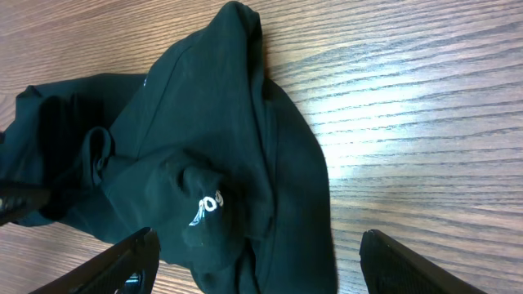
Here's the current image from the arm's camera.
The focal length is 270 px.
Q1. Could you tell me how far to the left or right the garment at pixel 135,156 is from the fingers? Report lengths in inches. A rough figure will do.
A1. The horizontal offset in the image from the tool tip to the garment at pixel 135,156 is 5 in to the left.

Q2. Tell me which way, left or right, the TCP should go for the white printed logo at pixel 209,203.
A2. Measured against the claw, the white printed logo at pixel 209,203 lies left.

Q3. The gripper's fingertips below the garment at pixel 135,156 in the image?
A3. Yes.

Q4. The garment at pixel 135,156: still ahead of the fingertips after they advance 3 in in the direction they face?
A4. yes

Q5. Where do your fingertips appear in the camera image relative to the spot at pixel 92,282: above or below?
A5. The fingertips appear above the spot at pixel 92,282 in the camera image.

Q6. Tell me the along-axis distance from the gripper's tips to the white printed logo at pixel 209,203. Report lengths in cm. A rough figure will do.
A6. For the fingertips to be even with the white printed logo at pixel 209,203, the arm must advance 6 cm.

